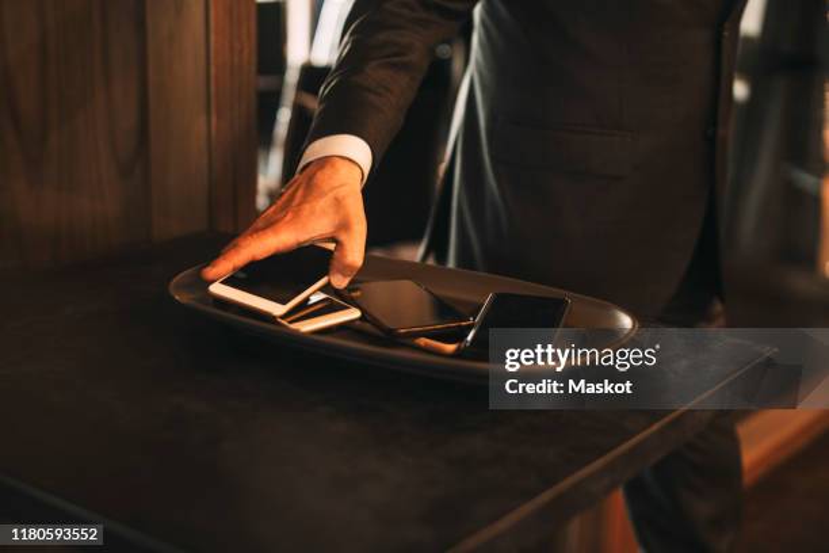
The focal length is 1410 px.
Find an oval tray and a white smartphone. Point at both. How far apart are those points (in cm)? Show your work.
Oval tray: at (393, 350), depth ≈ 130.9 cm
White smartphone: at (277, 281), depth ≈ 141.3 cm
Offset in the image plane ≈ 13.5 cm
Depth offset = 141.3 - 130.9 = 10.4 cm
Distance = √(offset in the image plane² + depth offset²) = √(13.5² + 10.4²) = 17.0 cm
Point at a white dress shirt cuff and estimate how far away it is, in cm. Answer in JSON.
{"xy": [340, 151], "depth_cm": 161.9}
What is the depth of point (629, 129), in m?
2.077
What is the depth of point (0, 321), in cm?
144.1
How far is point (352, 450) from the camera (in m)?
1.195
